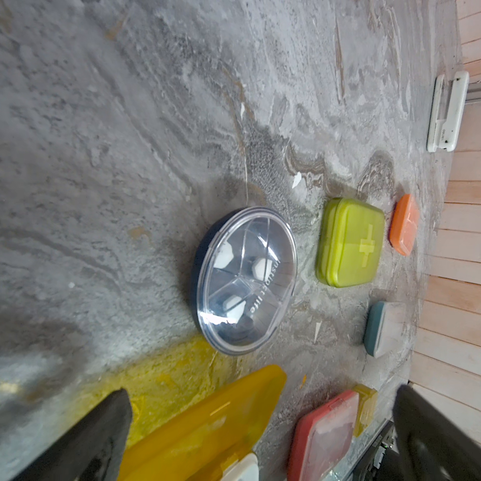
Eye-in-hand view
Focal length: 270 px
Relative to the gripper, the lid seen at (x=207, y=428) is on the left.
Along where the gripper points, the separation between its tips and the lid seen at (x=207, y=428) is 1.1 in.
